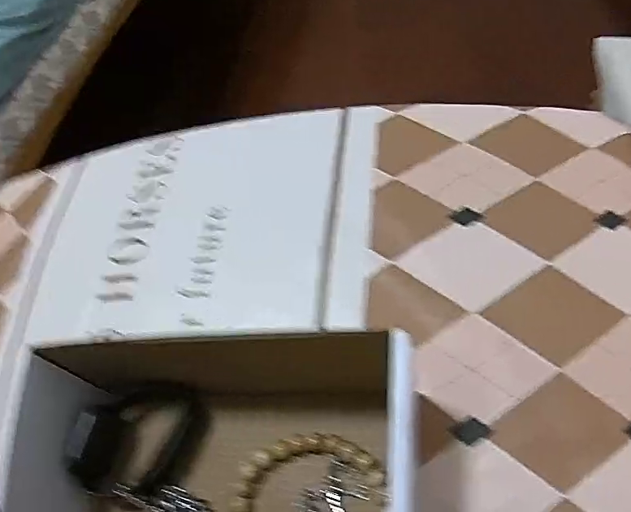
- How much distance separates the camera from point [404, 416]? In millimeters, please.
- Around 150 millimeters.
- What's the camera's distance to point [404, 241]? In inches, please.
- I'd say 10.7 inches.
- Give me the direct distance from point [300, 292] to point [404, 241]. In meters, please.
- That's roughly 0.063 meters.
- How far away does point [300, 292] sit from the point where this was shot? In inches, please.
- Depth: 10.6 inches.
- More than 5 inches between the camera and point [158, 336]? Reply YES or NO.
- YES
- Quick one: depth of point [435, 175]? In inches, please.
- Depth: 11.5 inches.
